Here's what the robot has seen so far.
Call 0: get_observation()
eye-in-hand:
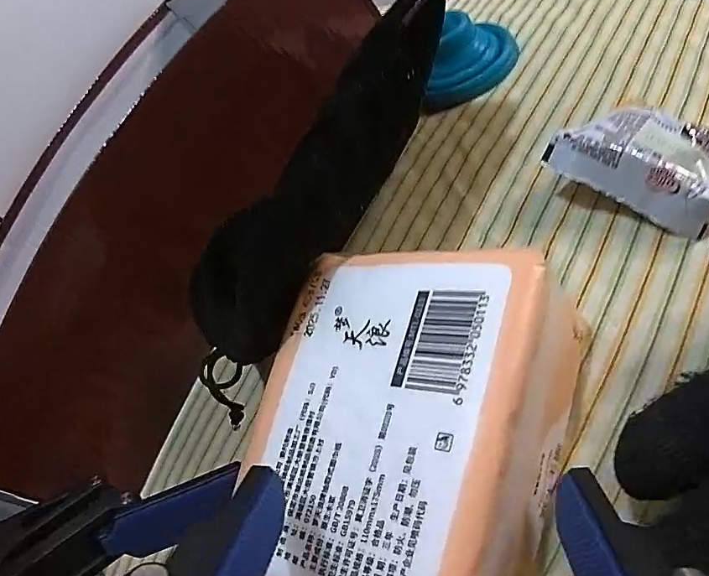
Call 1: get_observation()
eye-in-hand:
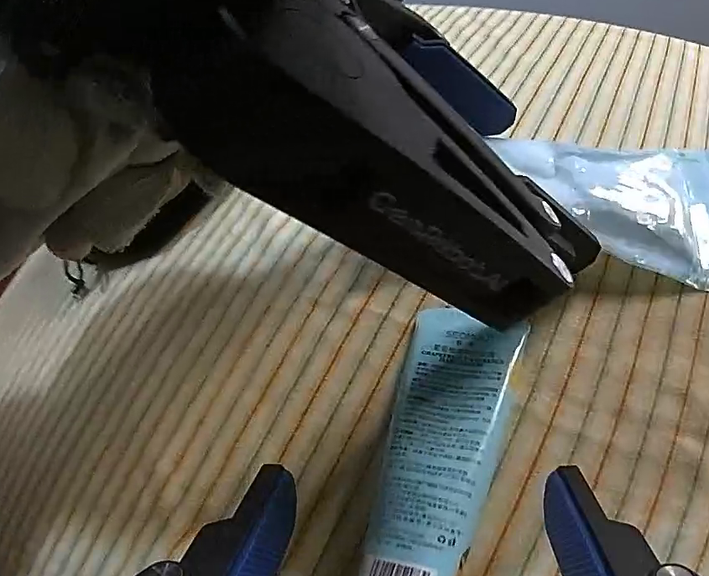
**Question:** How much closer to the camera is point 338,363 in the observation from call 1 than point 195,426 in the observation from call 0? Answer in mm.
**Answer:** 59 mm

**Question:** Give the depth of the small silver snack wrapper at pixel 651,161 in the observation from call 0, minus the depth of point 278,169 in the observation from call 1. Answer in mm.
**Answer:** 65 mm

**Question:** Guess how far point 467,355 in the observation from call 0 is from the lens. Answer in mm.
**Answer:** 112 mm

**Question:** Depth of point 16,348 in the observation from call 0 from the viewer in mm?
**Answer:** 172 mm

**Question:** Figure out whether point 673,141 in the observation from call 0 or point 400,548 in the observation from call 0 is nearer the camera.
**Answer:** point 400,548 in the observation from call 0

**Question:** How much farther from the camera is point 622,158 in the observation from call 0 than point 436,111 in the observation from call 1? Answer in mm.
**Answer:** 42 mm

